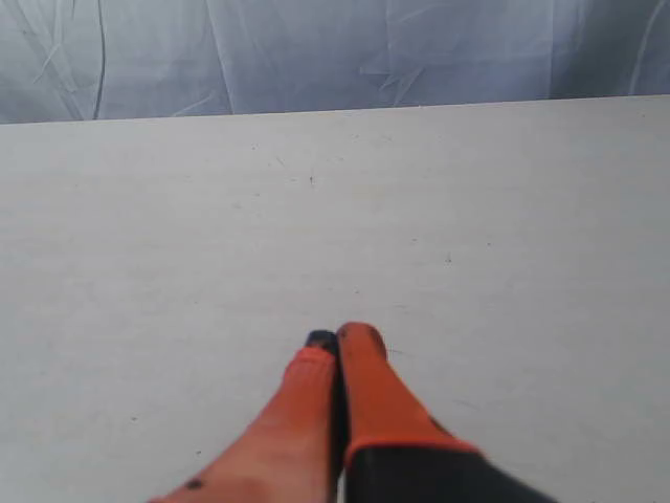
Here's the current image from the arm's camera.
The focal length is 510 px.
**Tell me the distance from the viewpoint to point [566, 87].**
749 mm

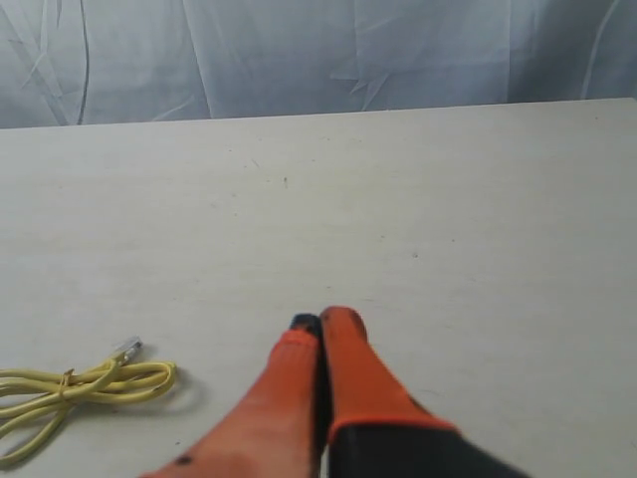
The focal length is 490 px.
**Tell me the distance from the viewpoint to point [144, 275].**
422 mm

